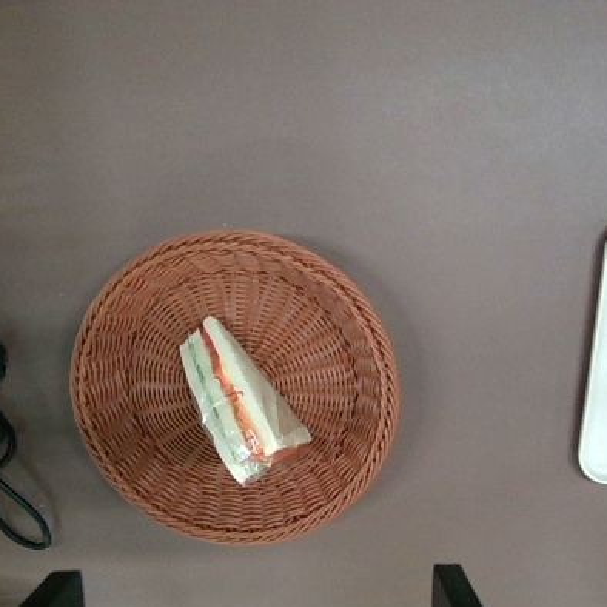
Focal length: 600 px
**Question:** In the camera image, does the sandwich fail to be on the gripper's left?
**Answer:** no

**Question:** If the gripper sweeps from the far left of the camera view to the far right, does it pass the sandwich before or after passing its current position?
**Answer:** before

